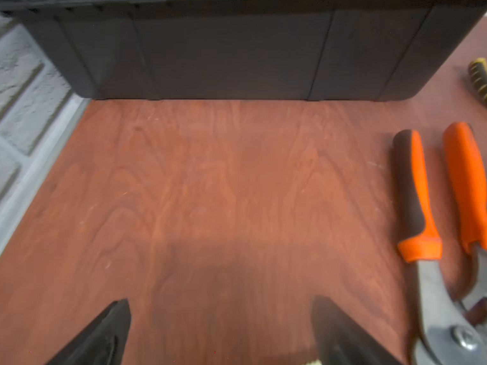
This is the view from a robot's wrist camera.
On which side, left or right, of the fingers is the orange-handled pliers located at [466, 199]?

right

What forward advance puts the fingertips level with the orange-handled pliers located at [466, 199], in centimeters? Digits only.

7.0

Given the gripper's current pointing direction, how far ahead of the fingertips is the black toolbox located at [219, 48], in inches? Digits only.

6.4

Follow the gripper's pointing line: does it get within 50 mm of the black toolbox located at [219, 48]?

no

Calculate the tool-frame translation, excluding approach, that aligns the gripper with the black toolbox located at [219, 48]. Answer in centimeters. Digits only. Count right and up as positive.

-0.3, 10.3

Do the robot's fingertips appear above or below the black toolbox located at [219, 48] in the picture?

below

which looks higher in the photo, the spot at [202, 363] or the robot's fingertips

the robot's fingertips

